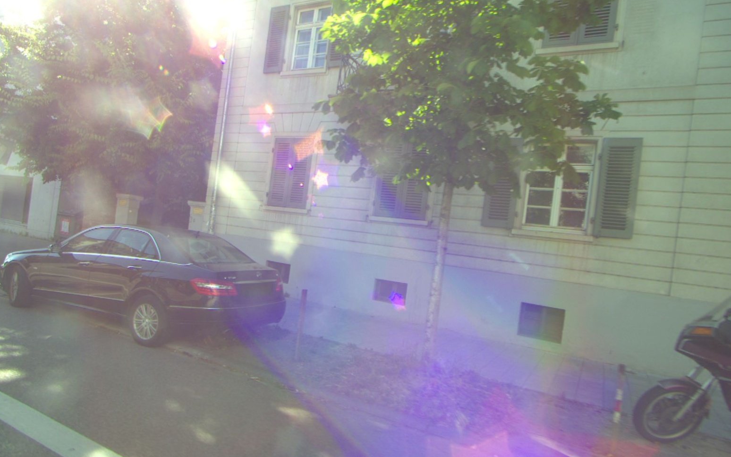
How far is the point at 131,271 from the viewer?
5856 mm

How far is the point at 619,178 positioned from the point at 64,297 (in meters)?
9.01

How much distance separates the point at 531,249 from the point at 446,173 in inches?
179

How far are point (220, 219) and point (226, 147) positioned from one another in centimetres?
189

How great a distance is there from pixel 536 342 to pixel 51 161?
14.8 metres

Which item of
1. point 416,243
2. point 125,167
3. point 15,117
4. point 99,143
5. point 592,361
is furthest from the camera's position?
point 15,117

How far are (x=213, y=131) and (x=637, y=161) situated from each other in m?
11.5

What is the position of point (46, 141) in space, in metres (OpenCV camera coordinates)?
(-9.43, -2.48, 13.34)

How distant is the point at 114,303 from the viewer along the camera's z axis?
596 cm

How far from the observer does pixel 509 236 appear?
9036mm

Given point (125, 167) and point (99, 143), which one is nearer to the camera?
point (99, 143)

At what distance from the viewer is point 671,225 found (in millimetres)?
7952

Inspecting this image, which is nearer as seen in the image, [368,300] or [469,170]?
[469,170]

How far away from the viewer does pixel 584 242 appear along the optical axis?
8.44 meters

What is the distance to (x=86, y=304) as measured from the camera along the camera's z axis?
6186 millimetres

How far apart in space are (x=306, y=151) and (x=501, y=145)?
763 centimetres

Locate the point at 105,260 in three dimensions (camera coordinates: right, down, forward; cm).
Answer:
(-357, 42, 619)

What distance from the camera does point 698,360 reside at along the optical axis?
4.35m

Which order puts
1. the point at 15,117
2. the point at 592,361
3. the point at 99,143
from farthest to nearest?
the point at 15,117, the point at 99,143, the point at 592,361

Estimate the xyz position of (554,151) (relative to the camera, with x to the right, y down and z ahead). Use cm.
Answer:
(164, -64, 421)

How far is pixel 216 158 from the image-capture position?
12672mm

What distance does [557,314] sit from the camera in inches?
342

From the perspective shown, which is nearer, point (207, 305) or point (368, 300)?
point (207, 305)
